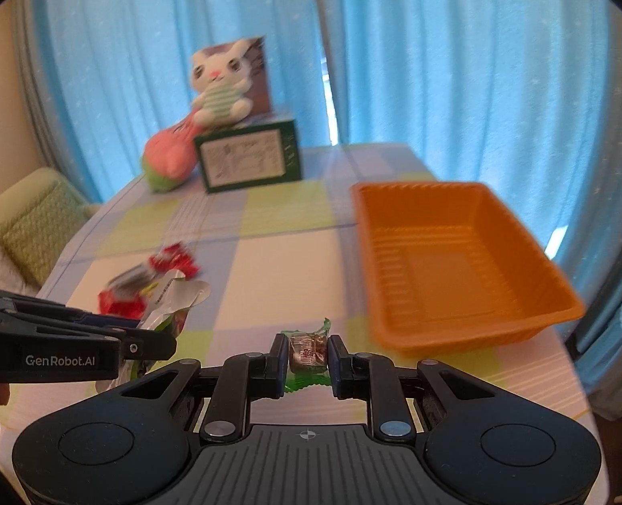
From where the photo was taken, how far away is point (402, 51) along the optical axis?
0.634 m

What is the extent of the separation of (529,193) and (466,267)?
63.0 centimetres

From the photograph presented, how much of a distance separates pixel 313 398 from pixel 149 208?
540mm

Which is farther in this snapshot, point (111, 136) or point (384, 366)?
point (111, 136)

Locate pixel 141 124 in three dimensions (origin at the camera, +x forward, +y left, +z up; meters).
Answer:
(0.937, 0.636, 0.495)

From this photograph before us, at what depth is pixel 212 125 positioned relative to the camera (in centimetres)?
53.6

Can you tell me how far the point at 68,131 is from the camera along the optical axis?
3.354ft

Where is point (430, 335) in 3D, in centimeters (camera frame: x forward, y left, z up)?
(20.7, -9.0, -6.1)

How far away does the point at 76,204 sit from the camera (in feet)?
3.466

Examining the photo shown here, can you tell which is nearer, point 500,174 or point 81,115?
point 500,174

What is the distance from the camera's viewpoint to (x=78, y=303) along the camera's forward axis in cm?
36.7

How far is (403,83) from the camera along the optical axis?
692mm

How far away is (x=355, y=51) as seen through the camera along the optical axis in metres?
0.679

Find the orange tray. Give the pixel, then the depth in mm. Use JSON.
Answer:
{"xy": [460, 270], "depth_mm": 351}

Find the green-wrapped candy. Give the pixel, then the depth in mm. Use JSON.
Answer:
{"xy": [308, 350], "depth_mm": 127}

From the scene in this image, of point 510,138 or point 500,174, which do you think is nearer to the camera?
point 510,138

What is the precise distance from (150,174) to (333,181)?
41.7cm

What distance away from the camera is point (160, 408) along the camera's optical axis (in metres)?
0.057

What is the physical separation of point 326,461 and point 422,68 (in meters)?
0.851
